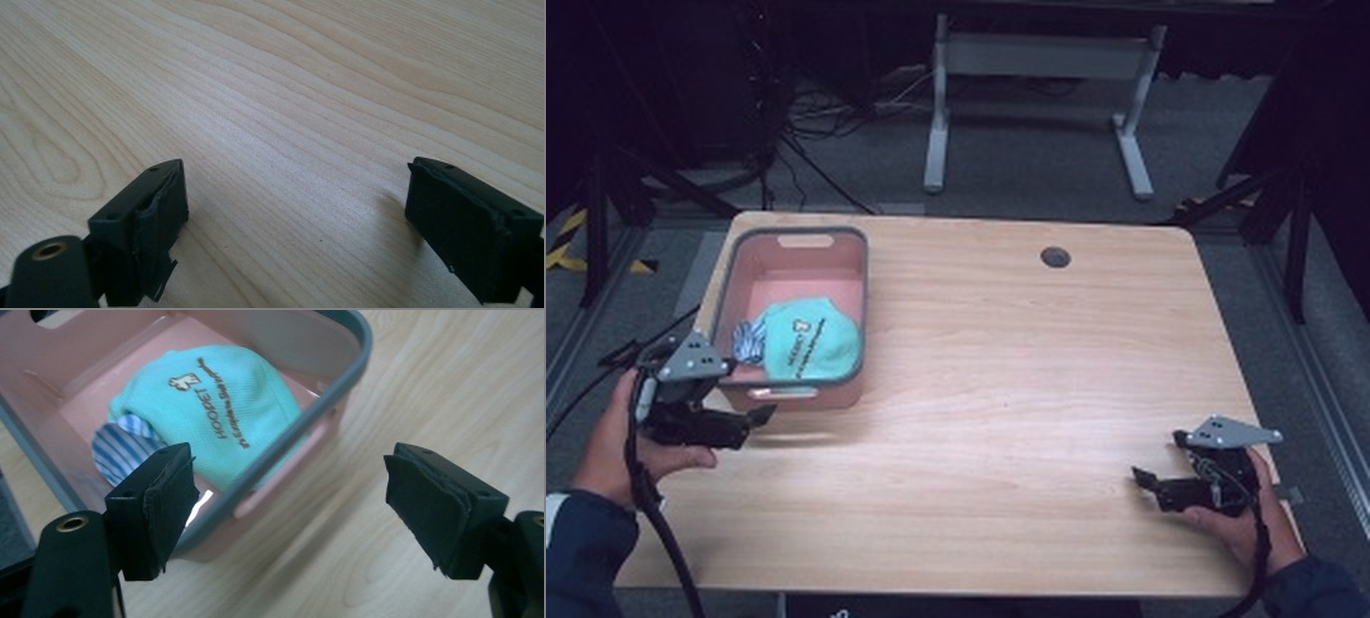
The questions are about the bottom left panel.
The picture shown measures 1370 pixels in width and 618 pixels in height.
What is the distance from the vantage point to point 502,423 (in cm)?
22.6

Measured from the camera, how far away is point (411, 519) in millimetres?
91

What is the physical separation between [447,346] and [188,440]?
10.06 inches

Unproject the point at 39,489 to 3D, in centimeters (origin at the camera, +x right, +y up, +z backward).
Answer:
(-20.2, -2.2, -24.0)

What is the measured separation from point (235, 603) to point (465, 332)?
32.1 cm

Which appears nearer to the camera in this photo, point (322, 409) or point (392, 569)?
point (322, 409)

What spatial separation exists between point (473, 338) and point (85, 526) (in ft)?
1.118

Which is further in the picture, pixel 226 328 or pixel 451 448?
pixel 226 328

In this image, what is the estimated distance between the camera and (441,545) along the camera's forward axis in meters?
0.076

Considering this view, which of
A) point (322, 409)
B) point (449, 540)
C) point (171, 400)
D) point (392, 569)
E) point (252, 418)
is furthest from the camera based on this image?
point (252, 418)

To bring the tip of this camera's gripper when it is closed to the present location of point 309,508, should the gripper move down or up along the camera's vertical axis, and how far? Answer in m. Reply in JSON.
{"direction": "down", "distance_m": 0.031}

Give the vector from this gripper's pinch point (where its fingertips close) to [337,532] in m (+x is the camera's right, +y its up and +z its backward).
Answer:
(0.037, -0.047, -0.090)

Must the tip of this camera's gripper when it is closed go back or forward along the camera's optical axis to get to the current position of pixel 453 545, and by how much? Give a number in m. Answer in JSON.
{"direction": "back", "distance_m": 0.040}

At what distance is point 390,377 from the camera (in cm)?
25.6

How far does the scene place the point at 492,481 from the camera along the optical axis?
20.7 cm

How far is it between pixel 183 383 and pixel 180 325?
5.47 inches

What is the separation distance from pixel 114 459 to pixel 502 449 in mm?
299

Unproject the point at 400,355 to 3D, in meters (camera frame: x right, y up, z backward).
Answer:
(0.124, 0.105, -0.267)

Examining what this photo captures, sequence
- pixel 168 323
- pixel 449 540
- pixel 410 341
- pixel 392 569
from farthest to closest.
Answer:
pixel 168 323, pixel 410 341, pixel 392 569, pixel 449 540

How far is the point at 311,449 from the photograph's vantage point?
8.26 inches

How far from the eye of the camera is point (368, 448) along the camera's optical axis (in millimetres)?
228

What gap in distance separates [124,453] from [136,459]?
0.47 inches

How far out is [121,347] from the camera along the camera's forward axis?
0.995 ft

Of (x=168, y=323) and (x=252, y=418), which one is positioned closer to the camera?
(x=252, y=418)

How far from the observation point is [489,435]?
8.76 inches

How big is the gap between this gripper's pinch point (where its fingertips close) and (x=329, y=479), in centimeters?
11.3

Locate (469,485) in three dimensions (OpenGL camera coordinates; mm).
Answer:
(51, -5, -71)
